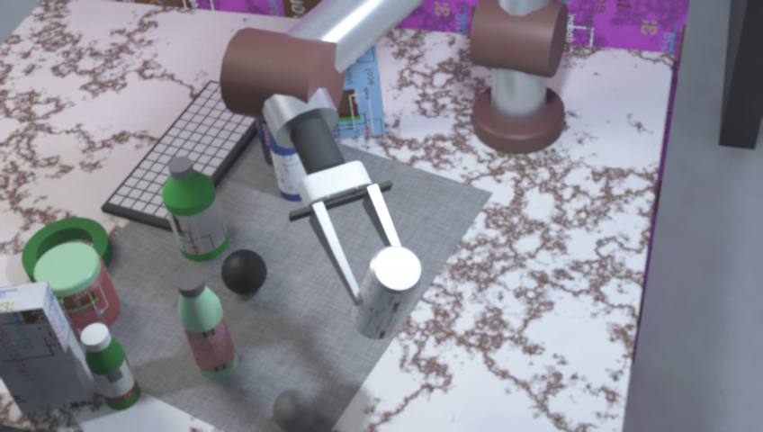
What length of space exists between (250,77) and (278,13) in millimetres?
647

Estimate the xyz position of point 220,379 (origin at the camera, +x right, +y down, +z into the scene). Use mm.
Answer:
(-192, 195, 1208)

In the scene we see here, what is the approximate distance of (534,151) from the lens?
143.6 centimetres

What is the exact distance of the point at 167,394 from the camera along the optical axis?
1199 millimetres

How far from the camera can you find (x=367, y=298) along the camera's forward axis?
3.363 feet

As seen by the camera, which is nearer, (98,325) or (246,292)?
(98,325)

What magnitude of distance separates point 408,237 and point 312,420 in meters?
0.316

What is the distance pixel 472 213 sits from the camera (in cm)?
136.5

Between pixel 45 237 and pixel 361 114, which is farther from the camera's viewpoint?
pixel 361 114

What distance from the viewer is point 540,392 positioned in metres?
1.157

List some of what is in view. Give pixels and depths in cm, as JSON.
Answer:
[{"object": "can", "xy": [387, 292], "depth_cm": 98.5}]

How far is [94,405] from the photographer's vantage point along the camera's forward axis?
1.199 metres

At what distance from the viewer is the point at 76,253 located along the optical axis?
48.83 inches

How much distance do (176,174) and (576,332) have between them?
52.6 cm

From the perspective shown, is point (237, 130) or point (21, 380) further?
point (237, 130)

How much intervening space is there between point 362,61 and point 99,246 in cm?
43.4

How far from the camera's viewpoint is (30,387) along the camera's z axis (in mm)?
1165

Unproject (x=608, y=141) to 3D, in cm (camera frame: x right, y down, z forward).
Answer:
(32.4, -10.6, 144.3)
